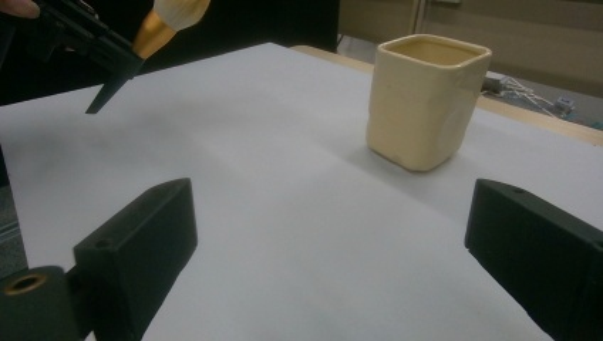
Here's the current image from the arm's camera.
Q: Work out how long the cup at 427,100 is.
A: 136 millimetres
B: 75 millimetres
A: A: 136 millimetres
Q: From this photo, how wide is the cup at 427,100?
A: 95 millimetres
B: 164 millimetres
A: A: 95 millimetres
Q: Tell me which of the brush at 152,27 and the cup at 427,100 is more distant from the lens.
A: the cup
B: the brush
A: B: the brush
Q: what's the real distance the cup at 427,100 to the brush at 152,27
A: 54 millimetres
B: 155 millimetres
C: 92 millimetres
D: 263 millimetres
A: D: 263 millimetres
